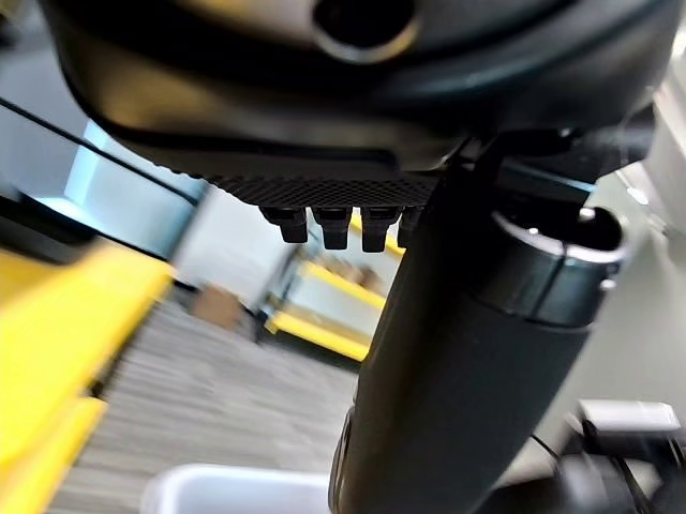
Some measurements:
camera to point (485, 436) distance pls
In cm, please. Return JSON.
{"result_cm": 6.7}
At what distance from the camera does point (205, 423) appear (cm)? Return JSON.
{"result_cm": 112.1}
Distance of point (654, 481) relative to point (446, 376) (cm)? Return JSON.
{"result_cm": 24.7}
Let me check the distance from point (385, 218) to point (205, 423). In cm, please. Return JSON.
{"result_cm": 125.3}
